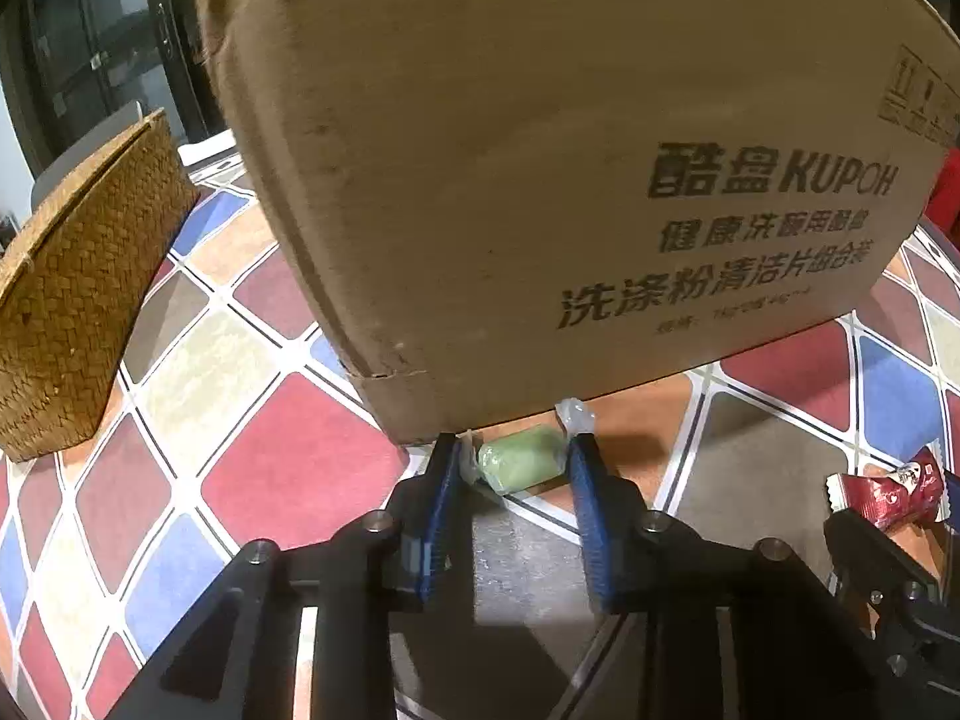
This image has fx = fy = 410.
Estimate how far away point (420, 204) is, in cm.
6.0
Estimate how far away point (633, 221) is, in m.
0.074
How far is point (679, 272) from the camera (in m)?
0.091
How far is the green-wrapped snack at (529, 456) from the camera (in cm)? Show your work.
Physical span ≈ 2.6 cm
Endpoints: (481, 473), (565, 445)
Apparent span = √((565 − 481)² + (473 − 445)²) = 89 px
Depth = focal length × physical span ÷ apparent span = 410 × 2.6 ÷ 89 = 12.0 cm
